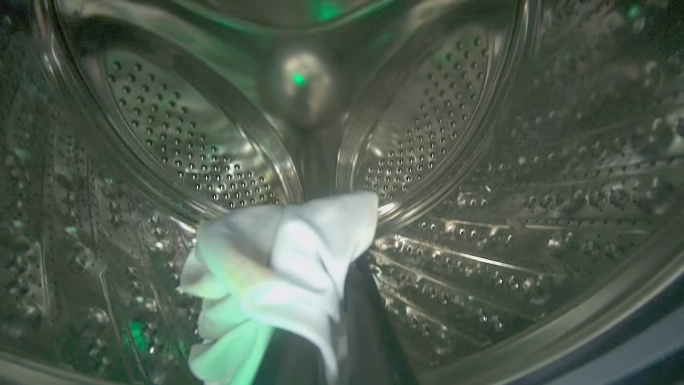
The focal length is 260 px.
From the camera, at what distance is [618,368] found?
11.4 centimetres

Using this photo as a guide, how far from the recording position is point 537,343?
152 millimetres

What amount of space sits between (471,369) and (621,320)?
0.310ft

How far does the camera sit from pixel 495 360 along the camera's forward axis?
0.169 meters

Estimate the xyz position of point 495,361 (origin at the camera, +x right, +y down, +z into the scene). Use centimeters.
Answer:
(10.2, 11.6, 16.8)

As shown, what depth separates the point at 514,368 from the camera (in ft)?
0.509

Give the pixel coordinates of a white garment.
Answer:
(283,267)

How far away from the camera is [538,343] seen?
5.96 inches

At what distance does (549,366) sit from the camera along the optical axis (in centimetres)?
14.0

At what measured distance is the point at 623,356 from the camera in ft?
0.374

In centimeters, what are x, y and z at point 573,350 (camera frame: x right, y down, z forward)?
(12.5, 8.9, 13.4)

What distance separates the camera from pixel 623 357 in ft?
0.374
